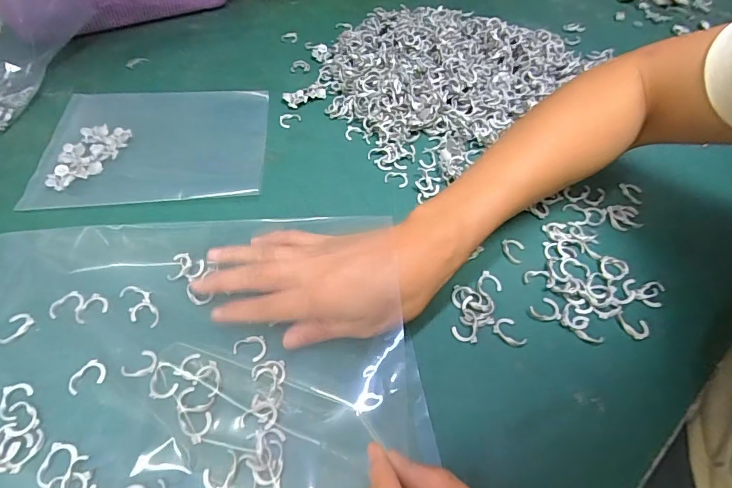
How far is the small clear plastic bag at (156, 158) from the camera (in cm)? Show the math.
Edges: (43, 152), (265, 148)
Real span ≈ 21.0 cm
Apparent span = √((265 - 43)² + (152 - 148)²) = 222 px
Focal length ≈ 440 px
Depth = focal length · real span / apparent span = 440 · 21.0 / 222 = 41.6 cm
